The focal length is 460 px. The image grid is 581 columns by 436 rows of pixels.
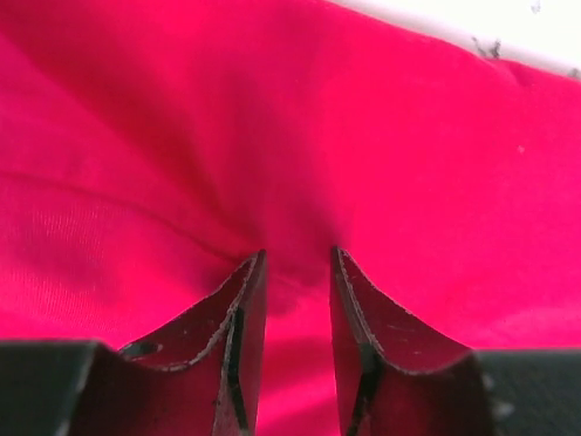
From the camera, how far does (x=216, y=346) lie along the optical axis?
0.08 m

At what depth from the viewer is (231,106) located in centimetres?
12.7

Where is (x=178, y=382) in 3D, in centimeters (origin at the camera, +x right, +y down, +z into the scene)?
(-1.1, 1.6, 4.6)

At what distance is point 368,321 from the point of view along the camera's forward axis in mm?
87

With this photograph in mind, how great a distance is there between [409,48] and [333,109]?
0.089 ft

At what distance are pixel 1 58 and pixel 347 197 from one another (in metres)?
0.10

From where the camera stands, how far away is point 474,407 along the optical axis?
0.04 metres

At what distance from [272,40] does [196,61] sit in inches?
0.83

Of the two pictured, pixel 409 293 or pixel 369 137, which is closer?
pixel 369 137

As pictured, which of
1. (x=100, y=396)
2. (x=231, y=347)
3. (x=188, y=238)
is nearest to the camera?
(x=100, y=396)

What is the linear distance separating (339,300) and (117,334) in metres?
0.08

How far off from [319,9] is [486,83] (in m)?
0.05

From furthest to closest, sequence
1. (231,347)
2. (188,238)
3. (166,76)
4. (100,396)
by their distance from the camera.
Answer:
(188,238) > (166,76) > (231,347) > (100,396)

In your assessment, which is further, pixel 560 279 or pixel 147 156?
pixel 560 279

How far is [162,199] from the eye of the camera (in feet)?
0.45

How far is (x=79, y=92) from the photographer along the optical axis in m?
0.12

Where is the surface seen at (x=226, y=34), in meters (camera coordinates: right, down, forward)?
(-0.017, -0.048, 0.120)

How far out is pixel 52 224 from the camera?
132mm

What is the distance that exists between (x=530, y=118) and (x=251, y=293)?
0.326ft

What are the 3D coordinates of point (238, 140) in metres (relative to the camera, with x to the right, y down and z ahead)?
(-0.015, -0.022, 0.132)

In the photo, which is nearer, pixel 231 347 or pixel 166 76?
pixel 231 347

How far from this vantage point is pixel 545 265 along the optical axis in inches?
6.22

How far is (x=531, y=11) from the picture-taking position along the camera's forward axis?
0.13 meters
